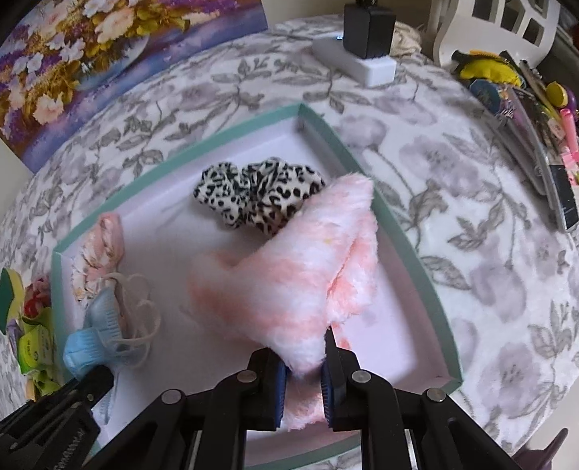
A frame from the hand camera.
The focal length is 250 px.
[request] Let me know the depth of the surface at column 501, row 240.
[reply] About 5.9in.
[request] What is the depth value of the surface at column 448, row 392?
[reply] About 3.7in.
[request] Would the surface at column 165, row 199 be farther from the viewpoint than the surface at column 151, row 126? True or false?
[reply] False.
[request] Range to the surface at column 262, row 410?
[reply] About 2.4in.
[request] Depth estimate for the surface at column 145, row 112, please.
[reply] About 10.9in.
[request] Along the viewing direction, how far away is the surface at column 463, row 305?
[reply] About 5.4in.
